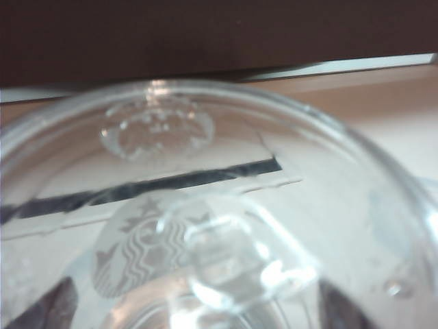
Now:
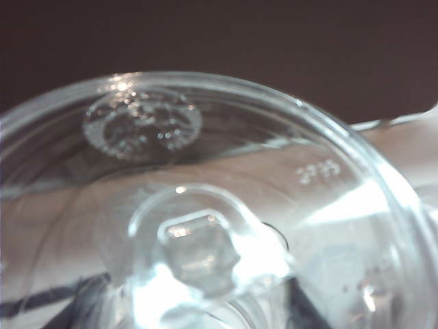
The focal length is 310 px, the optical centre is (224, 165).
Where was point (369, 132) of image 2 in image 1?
[426, 67]
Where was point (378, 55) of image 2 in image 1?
out of view
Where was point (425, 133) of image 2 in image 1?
out of view
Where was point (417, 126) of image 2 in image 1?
out of view
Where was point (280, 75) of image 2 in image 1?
out of view
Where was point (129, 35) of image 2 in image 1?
out of view
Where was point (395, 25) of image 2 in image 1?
out of view
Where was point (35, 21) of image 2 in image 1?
out of view
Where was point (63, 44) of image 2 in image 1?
out of view
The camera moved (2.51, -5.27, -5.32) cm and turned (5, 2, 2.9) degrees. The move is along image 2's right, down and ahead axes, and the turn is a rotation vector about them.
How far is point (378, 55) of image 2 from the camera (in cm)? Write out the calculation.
Match in image 1: out of view, so can't triangulate
Estimated depth ≈ 40.2 cm
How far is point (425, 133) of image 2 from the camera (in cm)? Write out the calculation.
Match in image 1: out of view, so can't triangulate
Estimated depth ≈ 50.5 cm
